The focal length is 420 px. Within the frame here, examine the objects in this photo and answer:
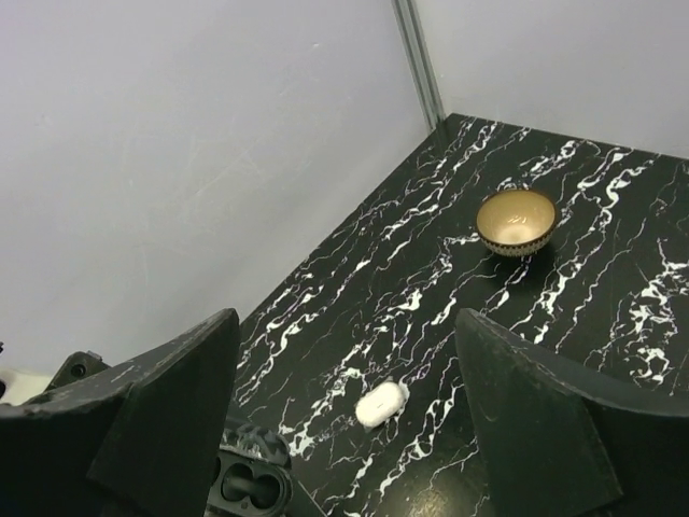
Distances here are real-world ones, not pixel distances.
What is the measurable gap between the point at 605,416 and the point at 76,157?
2.063ft

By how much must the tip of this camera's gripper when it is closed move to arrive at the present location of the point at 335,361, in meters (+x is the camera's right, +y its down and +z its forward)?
(-0.018, 0.127, 0.478)

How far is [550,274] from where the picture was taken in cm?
58.4

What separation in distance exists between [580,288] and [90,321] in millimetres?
700

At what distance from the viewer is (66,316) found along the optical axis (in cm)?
60.1

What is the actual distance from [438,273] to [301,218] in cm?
28.8

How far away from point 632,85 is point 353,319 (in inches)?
20.82

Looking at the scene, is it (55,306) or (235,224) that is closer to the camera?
(55,306)

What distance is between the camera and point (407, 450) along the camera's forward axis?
51.1 cm

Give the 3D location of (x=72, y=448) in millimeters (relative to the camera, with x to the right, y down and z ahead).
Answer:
(-40, 27, 60)

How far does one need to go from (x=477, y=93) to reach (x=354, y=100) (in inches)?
9.59

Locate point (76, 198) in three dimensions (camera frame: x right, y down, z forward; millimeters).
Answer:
(-359, -85, 552)

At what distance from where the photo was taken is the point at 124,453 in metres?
0.074

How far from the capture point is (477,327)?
4.83 inches

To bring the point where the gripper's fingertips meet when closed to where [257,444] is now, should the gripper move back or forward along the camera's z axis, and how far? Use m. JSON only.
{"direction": "forward", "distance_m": 0.039}

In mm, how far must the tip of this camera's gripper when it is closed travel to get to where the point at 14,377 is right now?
220

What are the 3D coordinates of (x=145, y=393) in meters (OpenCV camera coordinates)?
(-0.039, 0.025, 0.082)

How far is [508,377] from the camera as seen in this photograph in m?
0.099

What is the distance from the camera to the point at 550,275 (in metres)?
0.583

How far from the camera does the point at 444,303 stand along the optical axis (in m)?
0.620

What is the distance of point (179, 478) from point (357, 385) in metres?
0.510

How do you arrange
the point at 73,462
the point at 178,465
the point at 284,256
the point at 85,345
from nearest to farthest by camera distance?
the point at 73,462, the point at 178,465, the point at 85,345, the point at 284,256

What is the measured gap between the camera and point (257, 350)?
0.695 metres

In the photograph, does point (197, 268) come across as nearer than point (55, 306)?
No

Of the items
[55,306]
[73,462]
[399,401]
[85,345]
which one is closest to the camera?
[73,462]

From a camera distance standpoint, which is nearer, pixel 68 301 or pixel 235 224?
pixel 68 301

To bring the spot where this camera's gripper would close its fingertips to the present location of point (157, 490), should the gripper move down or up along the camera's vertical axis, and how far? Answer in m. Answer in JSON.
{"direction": "down", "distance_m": 0.028}
